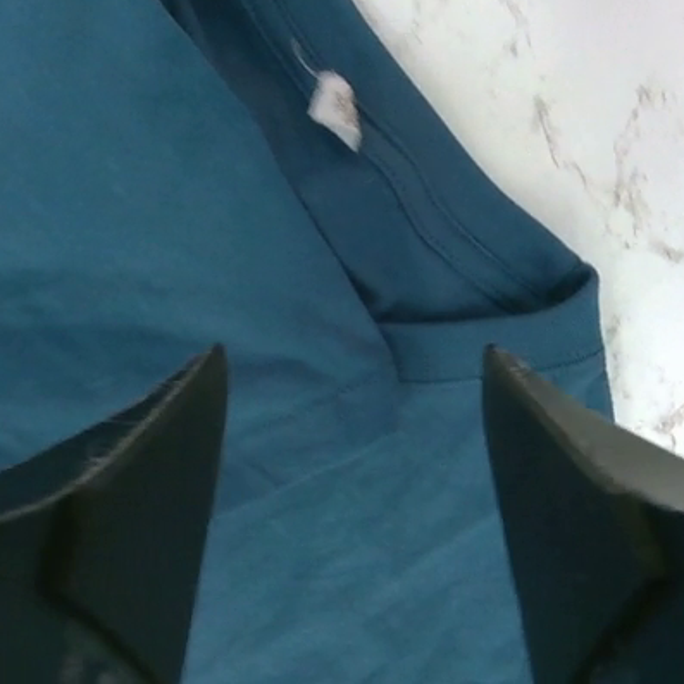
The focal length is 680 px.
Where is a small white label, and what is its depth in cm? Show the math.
Location: (333, 107)
Endpoints: (324, 71), (337, 137)
Size in pixels = sqrt((337 - 324)^2 + (137 - 71)^2) = 67 px
Physical size ≈ 1.9 cm
Distance = focal length * physical size / size in pixels = 680 * 1.9 / 67 = 19.3 cm
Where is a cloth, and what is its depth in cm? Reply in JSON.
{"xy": [80, 185], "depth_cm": 19.4}
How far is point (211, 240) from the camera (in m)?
0.200
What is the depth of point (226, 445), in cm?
20.7
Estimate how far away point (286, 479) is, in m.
0.210
